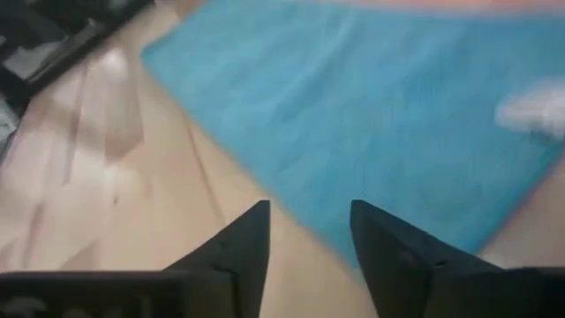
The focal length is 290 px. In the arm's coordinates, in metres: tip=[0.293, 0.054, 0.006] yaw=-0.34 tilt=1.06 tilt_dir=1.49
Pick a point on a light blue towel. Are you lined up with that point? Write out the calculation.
Light blue towel: pixel (346, 95)
Going straight down, the gripper lands at: (333, 235)
Gap right in the picture: about 0.017 m
Gap up in the picture: about 0.087 m
Picture right, in the arm's axes = (cos(yaw), sin(yaw)) = (cos(-0.34), sin(-0.34)) = (0.943, -0.333)
Picture up, in the arm's axes = (-sin(yaw), cos(yaw)) = (0.333, 0.943)
Move = gap right * picture right + gap up * picture up = 0.017 * (0.943, -0.333) + 0.087 * (0.333, 0.943) = (0.045, 0.076) m
New position = tip + move = (0.293, 0.054) + (0.045, 0.076) = (0.338, 0.130) m
Length of the move = sqrt(0.045^2 + 0.076^2) = 0.088 m
Lined up (within 0.02 m)? 0.088 >= 0.02, so no
